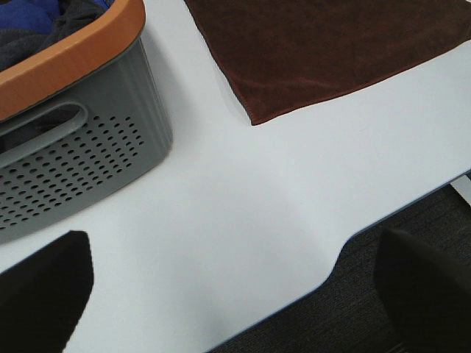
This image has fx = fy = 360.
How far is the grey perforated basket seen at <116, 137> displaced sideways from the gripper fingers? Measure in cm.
9.9 to the left
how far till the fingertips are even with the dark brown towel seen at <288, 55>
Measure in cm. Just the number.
37.8
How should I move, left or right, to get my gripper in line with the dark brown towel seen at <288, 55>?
right
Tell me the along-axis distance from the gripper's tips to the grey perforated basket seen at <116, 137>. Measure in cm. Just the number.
20.1
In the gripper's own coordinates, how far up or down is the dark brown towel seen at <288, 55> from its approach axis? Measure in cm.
3.3 up
